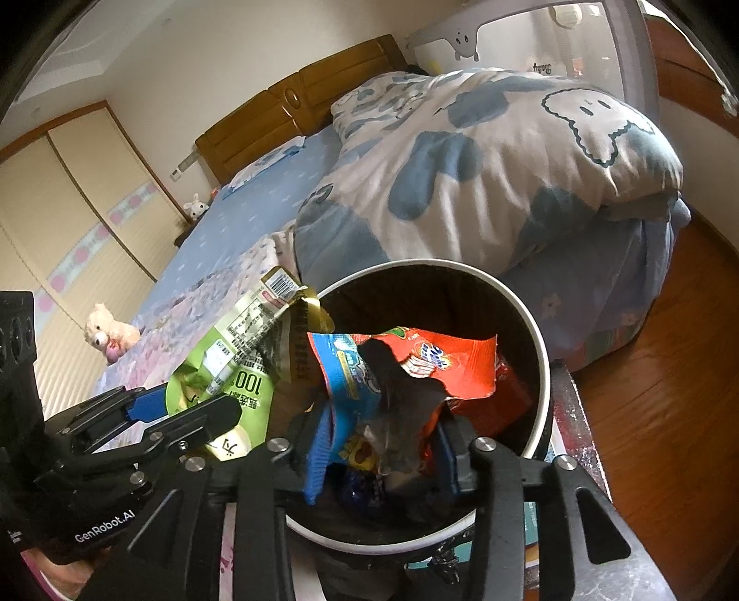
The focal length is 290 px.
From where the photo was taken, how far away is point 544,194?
0.764ft

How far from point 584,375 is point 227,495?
2.638 feet

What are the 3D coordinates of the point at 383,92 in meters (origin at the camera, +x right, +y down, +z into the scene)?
(0.042, -1.332, 1.304)

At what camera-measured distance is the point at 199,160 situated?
73.36 inches

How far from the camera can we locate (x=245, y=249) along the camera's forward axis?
0.738 m

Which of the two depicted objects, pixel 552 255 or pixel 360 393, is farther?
pixel 552 255

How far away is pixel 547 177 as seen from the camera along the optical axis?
22.7cm

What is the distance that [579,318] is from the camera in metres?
0.397

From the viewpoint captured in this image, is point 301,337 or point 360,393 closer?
point 360,393

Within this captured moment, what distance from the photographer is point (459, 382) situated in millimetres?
120

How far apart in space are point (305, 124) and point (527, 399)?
7.653ft

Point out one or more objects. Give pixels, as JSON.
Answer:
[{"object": "snack wrapper", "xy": [416, 370]}]

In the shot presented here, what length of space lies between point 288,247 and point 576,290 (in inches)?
17.45

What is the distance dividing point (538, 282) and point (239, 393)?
39.3 centimetres

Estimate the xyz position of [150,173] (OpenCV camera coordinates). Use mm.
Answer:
(-2117, -1354, 1781)

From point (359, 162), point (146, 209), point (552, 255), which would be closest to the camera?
point (552, 255)

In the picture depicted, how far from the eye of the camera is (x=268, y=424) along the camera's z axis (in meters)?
0.143

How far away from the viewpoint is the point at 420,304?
0.771 feet
